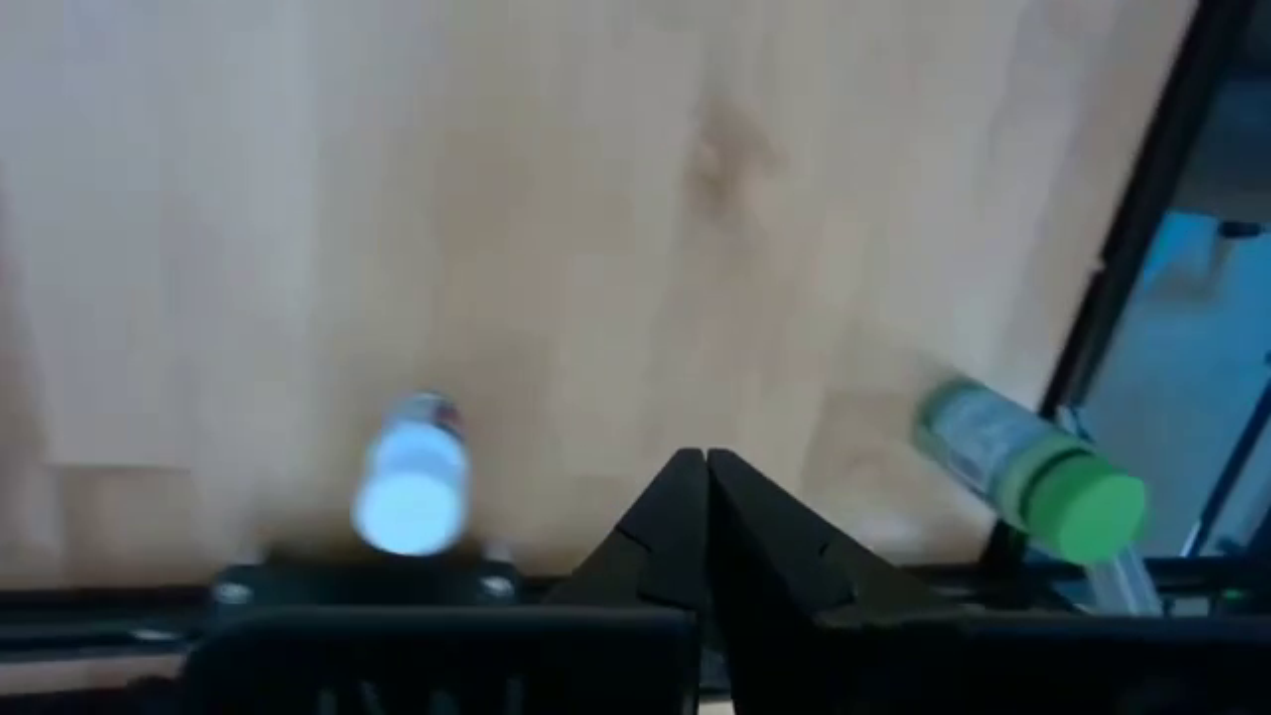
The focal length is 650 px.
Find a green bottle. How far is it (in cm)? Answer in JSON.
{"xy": [1061, 495], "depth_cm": 26.4}
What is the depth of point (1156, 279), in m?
1.164
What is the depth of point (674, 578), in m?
0.062
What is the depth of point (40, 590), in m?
0.263
